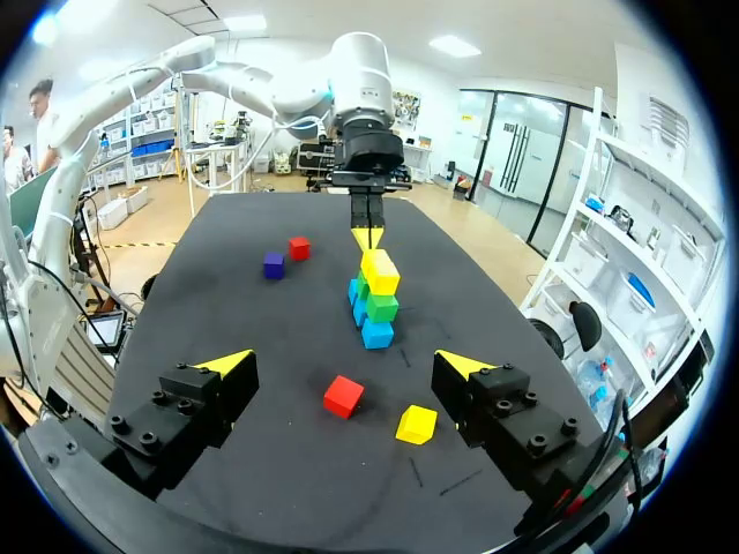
Query: Which one is more in the foreground, the red cube at [343, 396] or the point at [420, 173]?
Result: The red cube at [343, 396] is closer to the camera.
Query: Could you estimate how far the point at [455, 149] is from the camera?
Result: The point at [455, 149] sits about 4.31 m away.
Query: So how far is the red cube at [343, 396] from the point at [163, 222]?
Result: Around 2.68 m, point to point.
Query: Less than 0.03 m between the lens and the point at [491, 395]?
Result: no
Query: What distance is the point at [163, 222] from the camera at?
Result: Close to 1.94 m.
Query: Determine whether the point at [273, 171] is positioned at a distance of less than 2 m from the camera.
Result: no
Query: What's the z-distance of the point at [314, 154] from the camera?
Result: I'd estimate 3.39 m.
Query: camera to the point at [499, 156] distance pls
Result: The depth is 3.31 m.
